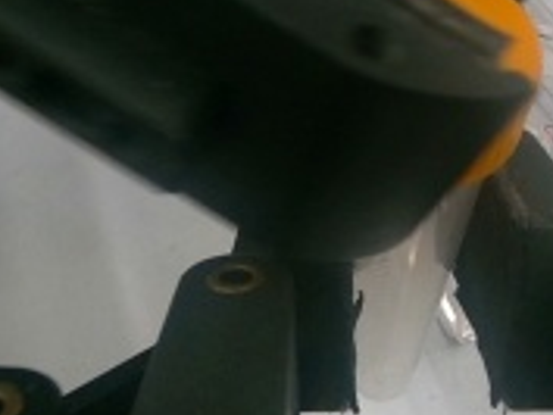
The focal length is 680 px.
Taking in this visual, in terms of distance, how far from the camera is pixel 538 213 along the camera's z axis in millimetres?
85

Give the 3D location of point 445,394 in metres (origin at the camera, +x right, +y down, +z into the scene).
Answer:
(0.049, 0.054, 0.194)

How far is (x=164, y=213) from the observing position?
23.7cm

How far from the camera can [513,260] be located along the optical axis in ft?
0.280

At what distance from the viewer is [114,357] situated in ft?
0.697

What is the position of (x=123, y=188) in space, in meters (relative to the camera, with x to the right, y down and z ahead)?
(-0.052, -0.007, 0.244)

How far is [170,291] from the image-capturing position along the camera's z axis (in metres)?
0.222

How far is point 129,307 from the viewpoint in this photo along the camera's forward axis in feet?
0.723

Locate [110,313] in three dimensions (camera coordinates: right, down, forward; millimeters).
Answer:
(-51, 33, 220)

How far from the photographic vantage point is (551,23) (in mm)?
171

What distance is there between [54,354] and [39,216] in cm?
5.1

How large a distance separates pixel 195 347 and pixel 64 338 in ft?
0.522

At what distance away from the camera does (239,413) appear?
0.063 metres

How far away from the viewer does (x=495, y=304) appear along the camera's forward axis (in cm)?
9.2
